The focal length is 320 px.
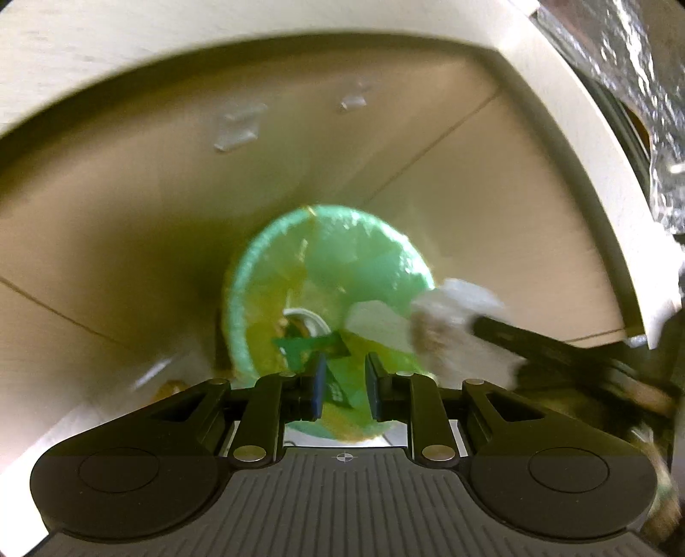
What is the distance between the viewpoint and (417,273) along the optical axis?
488 mm

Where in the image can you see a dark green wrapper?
(313, 344)

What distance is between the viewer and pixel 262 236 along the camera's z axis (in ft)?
1.226

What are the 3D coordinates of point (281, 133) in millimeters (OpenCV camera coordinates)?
(-45, -106, 209)

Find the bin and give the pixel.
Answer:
(273, 275)

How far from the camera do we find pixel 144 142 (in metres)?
0.118

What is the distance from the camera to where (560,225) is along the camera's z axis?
12.88 inches

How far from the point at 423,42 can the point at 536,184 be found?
229 mm

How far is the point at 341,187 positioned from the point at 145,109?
0.396 metres

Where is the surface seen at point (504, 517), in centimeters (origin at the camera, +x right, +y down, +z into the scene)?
(2.8, 4.0, 3.8)

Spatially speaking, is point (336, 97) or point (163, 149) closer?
point (163, 149)

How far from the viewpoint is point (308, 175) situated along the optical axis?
13.02 inches

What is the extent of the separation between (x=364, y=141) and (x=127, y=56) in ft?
1.058

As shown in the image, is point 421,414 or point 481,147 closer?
point 421,414

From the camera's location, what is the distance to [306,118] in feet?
0.698

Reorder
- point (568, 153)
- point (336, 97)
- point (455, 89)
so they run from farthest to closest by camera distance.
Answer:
point (455, 89) → point (568, 153) → point (336, 97)

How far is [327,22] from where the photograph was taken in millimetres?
103

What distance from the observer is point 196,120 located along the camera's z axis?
0.132 m

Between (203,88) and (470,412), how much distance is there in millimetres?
163
